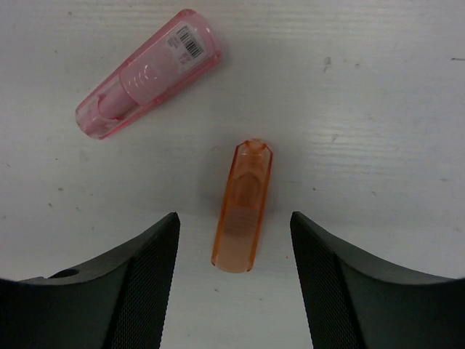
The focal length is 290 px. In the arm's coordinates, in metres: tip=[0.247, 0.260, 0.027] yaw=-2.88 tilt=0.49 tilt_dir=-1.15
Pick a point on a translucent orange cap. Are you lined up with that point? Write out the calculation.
Translucent orange cap: pixel (243, 211)
Spot straight below the gripper: (237, 203)
Gap right in the picture ≈ 0.004 m
Gap up in the picture ≈ -0.005 m
Picture right, in the arm's axes = (cos(yaw), sin(yaw)) = (cos(-2.88), sin(-2.88)) = (-0.966, -0.259)
Picture up, in the arm's axes = (-sin(yaw), cos(yaw)) = (0.259, -0.966)
Move = gap right × picture right + gap up × picture up = 0.004 × (-0.966, -0.259) + (-0.005) × (0.259, -0.966) = (-0.005, 0.004) m
Goal = tip + move = (0.247, 0.260) + (-0.005, 0.004) = (0.242, 0.264) m
Distance to move = √((-0.005)² + 0.004²) = 0.006 m
Lined up (within 0.02 m)? 0.006 < 0.02, so yes
